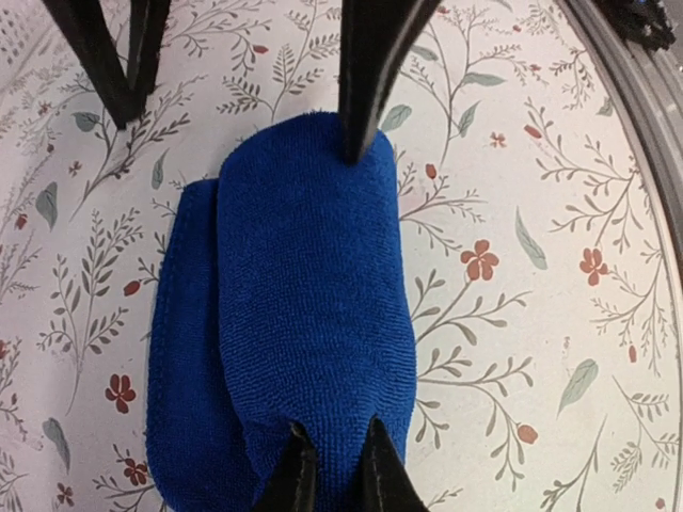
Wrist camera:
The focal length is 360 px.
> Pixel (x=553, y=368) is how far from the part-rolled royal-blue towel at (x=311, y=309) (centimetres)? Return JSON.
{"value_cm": 11.5}
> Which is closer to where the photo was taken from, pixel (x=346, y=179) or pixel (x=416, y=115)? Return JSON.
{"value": "pixel (x=346, y=179)"}
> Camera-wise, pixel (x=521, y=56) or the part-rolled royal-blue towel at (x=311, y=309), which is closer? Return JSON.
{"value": "part-rolled royal-blue towel at (x=311, y=309)"}
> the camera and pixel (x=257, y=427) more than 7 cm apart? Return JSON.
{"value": true}
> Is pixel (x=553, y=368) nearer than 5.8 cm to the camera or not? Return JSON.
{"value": false}
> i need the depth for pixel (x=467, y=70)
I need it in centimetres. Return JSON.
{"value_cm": 19.1}
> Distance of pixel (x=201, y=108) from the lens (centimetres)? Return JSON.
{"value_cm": 18.4}
